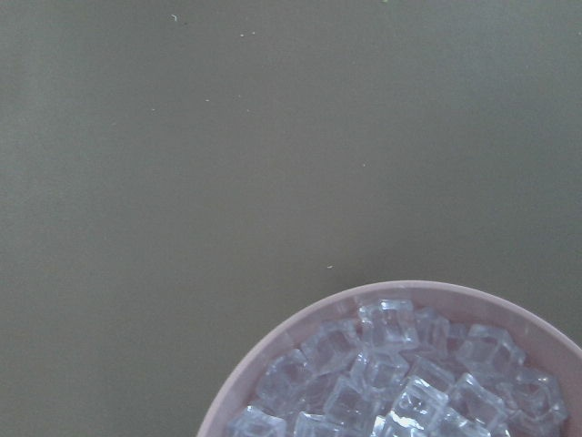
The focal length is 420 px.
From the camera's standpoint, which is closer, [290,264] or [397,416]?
[397,416]

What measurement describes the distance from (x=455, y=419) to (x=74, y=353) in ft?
0.79

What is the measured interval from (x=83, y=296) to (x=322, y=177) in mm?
188

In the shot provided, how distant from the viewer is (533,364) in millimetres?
203

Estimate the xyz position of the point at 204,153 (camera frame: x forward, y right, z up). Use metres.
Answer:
(0.318, -0.066, 0.051)

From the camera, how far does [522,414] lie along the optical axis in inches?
8.14

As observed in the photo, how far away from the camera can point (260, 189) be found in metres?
0.31

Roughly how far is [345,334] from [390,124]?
0.552ft

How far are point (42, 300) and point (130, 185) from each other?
0.10 metres

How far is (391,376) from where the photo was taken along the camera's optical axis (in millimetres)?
224

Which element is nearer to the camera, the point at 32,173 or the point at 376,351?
the point at 376,351

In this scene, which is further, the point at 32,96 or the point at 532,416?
the point at 32,96

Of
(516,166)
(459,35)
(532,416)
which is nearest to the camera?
(532,416)

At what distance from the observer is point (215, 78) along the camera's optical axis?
0.34 metres

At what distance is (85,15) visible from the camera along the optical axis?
0.36 metres

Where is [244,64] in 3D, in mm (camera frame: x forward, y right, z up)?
(337, -38, 125)

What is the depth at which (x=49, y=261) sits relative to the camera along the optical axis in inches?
11.86

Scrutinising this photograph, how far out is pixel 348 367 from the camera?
22.6 centimetres

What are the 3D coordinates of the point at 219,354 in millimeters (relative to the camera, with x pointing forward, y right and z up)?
(279, -47, -88)

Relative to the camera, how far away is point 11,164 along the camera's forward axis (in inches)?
12.72

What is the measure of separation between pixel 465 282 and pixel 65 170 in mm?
300

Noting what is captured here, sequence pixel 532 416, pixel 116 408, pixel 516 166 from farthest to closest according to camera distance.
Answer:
pixel 516 166
pixel 116 408
pixel 532 416

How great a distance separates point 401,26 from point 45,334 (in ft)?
1.15
